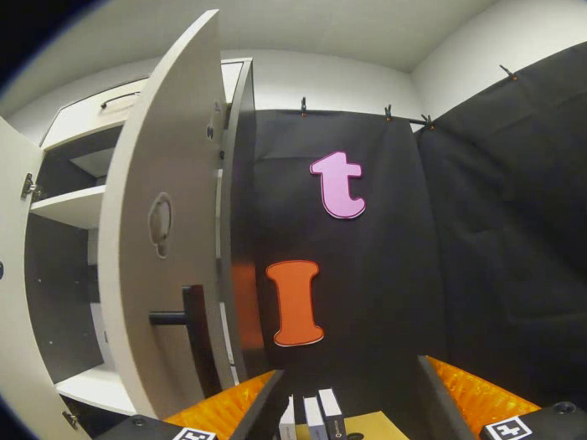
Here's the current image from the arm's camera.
Question: I'd like the distance from the camera to the black cloth wall at [560, 222]. Report lengths in m. Leave out the unit.
Answer: 0.478

Question: How far back from the lens is the surface at [433, 141]? Report lengths in m. Leave out the unit.
Answer: 1.057

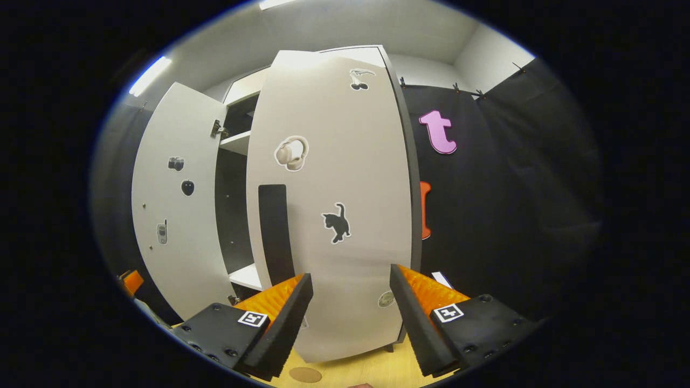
Question: I'd like the distance from the camera to the cabinet door at [334, 188]. Report lengths in m. Leave out the unit.
Answer: 0.290

Question: How far back from the lens is the surface at [431, 111]? Report lengths in m. Leave out the unit.
Answer: 0.795

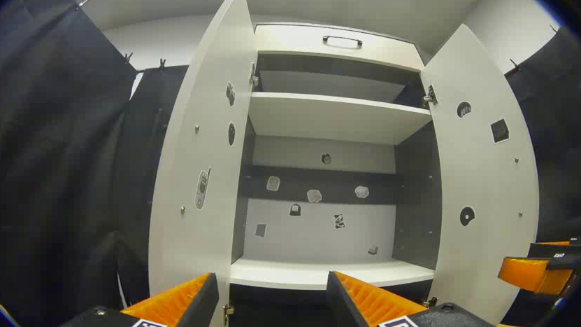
Question: I'd like the distance from the camera to the handle at [342, 41]. Report lengths in m. Leave out the unit.
Answer: 0.542

Question: How far back from the lens is the surface at [284, 141]? Report lengths in m. Leave out the unit.
Answer: 0.754

